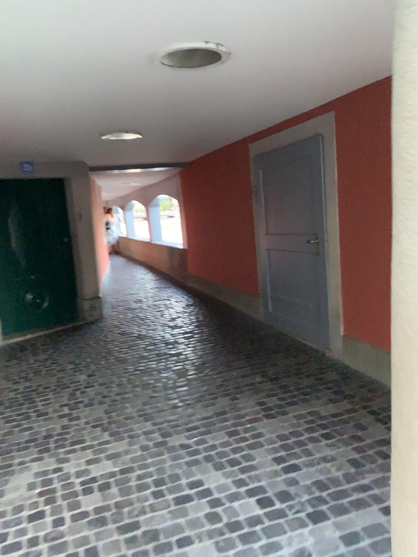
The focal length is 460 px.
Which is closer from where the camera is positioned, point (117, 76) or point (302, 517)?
point (302, 517)

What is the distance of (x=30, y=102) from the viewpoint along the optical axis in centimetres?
284

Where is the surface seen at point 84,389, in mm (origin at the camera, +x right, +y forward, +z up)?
(-997, 3746, -949)

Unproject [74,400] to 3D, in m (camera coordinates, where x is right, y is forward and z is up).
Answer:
(-1.03, 3.55, -0.98)

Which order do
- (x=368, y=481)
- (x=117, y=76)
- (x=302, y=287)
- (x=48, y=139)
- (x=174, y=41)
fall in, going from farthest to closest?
(x=302, y=287) → (x=48, y=139) → (x=117, y=76) → (x=368, y=481) → (x=174, y=41)

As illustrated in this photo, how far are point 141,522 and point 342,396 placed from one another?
170 centimetres

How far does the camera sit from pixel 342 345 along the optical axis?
399 centimetres

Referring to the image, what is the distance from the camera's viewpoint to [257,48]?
2.27 meters

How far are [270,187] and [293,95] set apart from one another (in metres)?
1.55

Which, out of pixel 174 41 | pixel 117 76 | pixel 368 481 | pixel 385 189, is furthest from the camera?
pixel 385 189

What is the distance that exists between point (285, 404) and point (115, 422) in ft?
3.84

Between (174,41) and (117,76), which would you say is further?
(117,76)

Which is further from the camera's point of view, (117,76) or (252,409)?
(252,409)

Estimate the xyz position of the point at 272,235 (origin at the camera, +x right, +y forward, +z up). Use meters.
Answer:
(0.68, 4.93, 0.40)

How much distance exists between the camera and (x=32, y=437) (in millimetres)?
3021

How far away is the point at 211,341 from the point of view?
15.5ft

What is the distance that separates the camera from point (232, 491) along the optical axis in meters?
2.30

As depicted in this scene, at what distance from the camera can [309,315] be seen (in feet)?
14.4

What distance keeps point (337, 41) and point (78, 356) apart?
3.57 metres

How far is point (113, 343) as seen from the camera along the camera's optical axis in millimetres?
4879

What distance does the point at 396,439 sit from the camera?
896 millimetres

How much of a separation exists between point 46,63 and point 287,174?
272cm

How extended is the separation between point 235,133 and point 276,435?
3.10 metres
